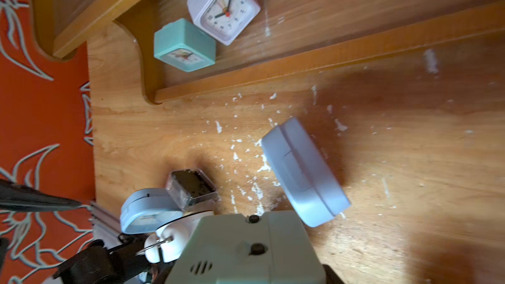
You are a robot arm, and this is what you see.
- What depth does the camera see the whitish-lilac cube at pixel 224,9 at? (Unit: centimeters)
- around 23.6 cm
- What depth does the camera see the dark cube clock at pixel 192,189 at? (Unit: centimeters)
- around 31.3 cm
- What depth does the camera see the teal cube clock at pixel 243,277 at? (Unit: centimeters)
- around 6.9 cm
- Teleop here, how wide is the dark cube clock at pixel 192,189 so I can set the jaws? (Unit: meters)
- around 0.067 m
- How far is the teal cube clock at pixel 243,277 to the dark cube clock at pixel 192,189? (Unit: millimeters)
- around 257 mm
